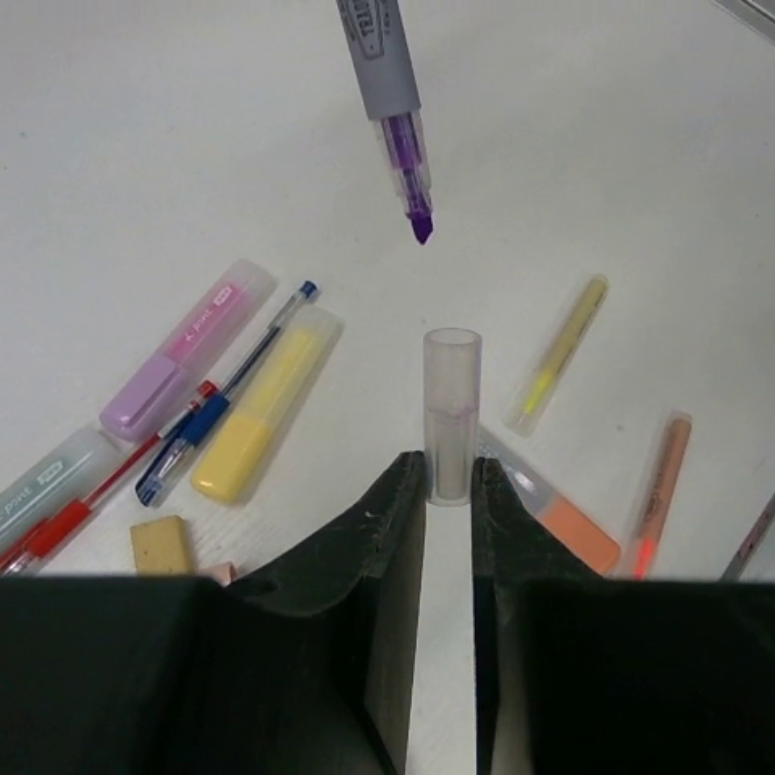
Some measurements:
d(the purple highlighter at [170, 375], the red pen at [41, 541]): 10 centimeters
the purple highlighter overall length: 12 centimeters
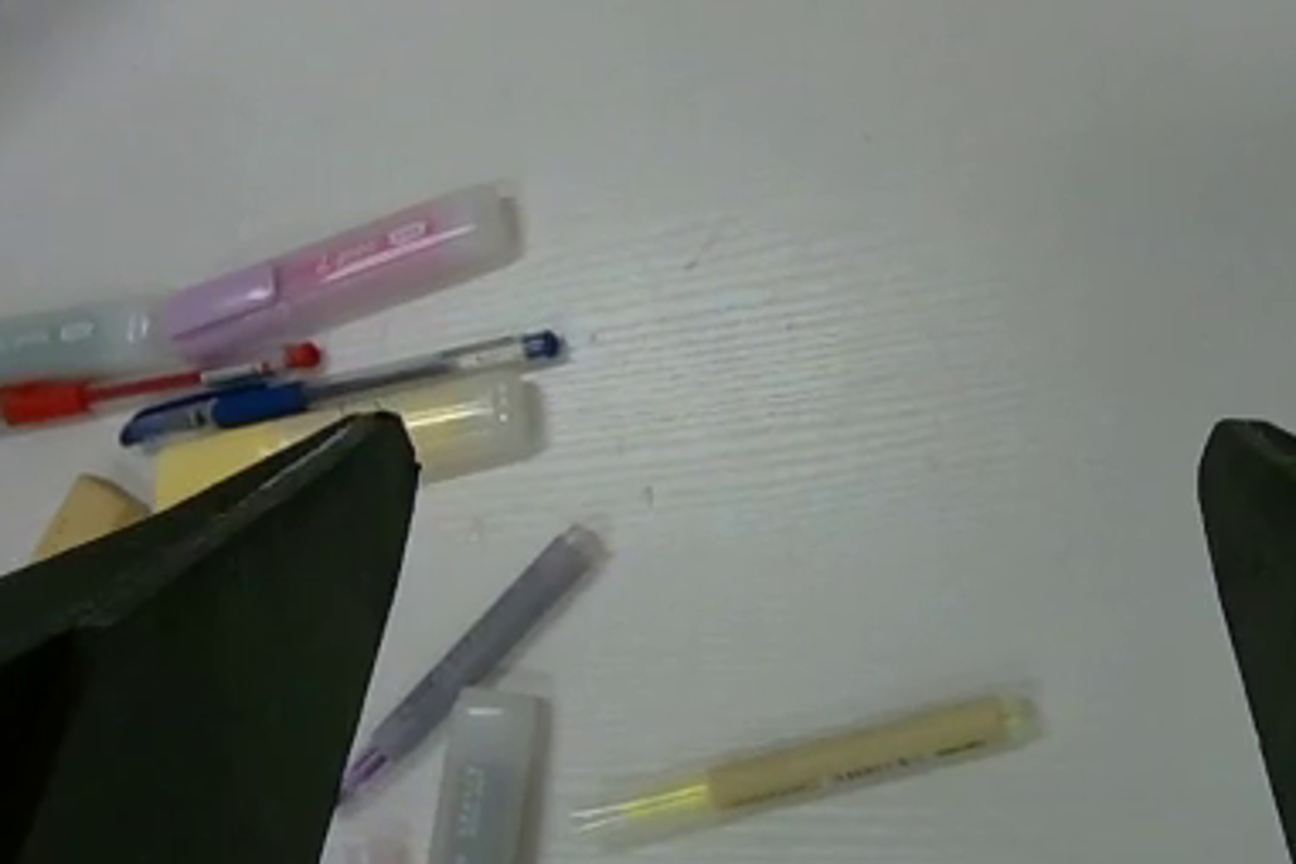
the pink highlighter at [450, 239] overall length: 12 centimeters
